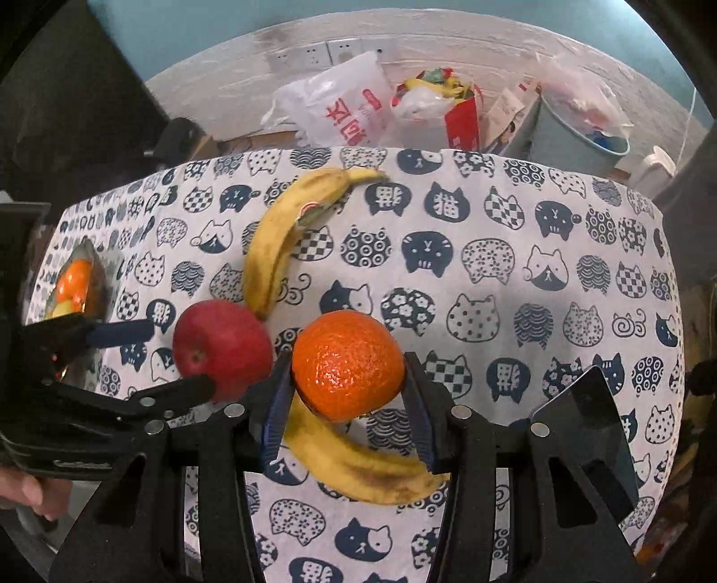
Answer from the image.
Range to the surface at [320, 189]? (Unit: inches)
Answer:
8.3 in
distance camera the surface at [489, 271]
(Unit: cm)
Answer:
19.2 cm
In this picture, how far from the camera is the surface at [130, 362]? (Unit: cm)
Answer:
20.9 cm
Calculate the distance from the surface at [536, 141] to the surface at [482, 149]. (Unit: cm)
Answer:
14.5 cm
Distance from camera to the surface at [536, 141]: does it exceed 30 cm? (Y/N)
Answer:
Y
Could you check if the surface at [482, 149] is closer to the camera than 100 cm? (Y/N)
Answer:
Y
